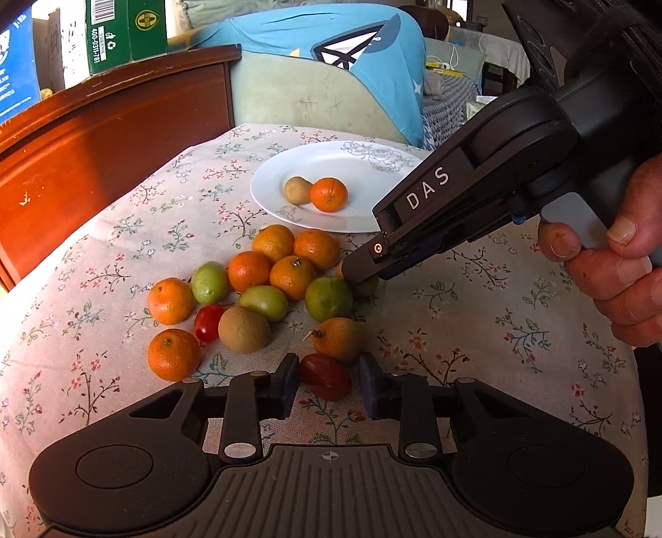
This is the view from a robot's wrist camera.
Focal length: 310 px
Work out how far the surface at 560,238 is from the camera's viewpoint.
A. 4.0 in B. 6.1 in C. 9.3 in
A
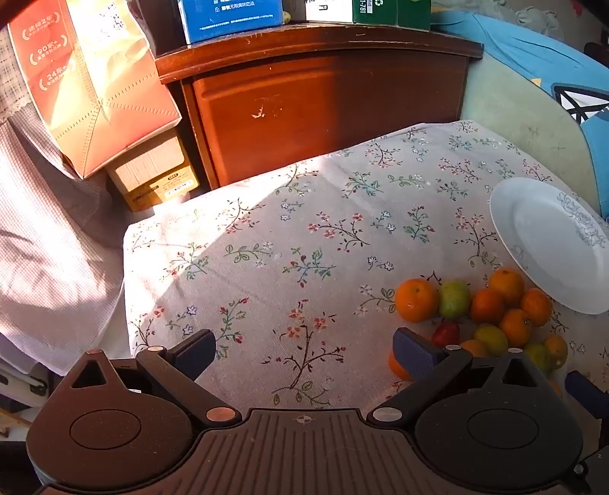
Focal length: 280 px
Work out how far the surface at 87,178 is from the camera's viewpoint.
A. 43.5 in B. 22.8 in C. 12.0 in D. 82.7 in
C
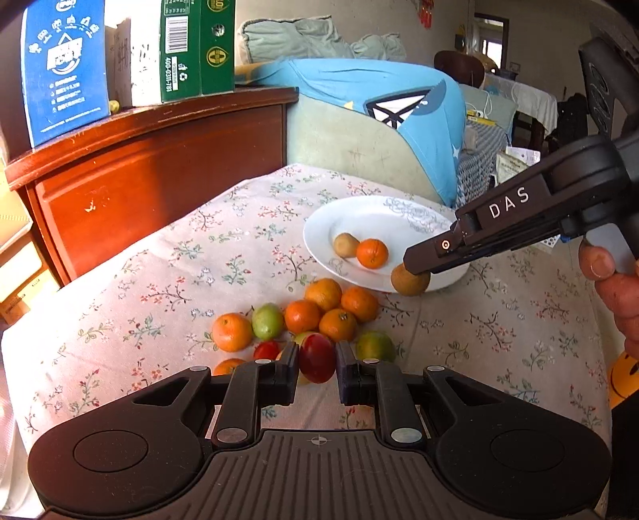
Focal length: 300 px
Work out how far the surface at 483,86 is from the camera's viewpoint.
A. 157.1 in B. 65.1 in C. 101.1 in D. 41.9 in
B
